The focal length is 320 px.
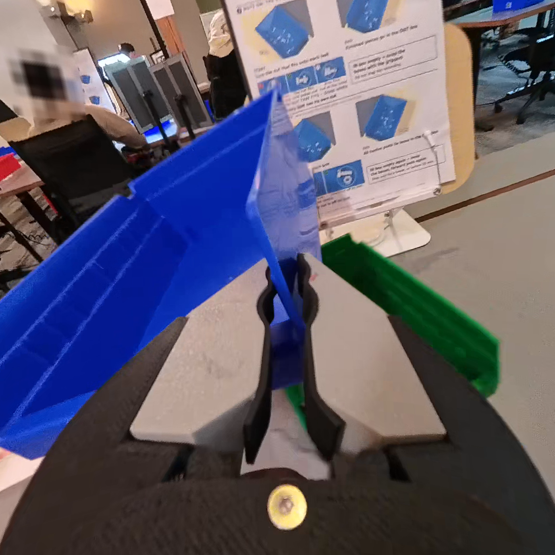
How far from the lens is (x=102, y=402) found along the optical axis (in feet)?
0.233

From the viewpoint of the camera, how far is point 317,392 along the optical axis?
0.235 feet

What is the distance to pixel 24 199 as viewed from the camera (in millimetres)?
2456

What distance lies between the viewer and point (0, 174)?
242.8cm

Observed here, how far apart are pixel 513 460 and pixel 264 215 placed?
9.6 centimetres

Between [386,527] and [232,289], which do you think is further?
[232,289]

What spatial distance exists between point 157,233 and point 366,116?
35.0cm

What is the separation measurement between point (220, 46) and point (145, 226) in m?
1.777

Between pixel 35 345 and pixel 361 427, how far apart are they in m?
0.240

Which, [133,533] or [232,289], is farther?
[232,289]

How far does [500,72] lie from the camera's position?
12.248 ft

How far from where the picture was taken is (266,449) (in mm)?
397

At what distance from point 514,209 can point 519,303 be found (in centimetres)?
26.8

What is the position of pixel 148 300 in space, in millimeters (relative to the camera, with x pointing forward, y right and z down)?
(319, -126, 23)

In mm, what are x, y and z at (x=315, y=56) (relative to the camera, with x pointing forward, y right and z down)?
(454, 54, -309)

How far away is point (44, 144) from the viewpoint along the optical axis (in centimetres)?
174.8

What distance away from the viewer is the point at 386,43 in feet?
1.474

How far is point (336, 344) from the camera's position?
8.4cm

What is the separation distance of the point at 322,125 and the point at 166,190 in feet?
0.852

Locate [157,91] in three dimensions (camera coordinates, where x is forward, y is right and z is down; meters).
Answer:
(1.749, -0.635, -0.986)
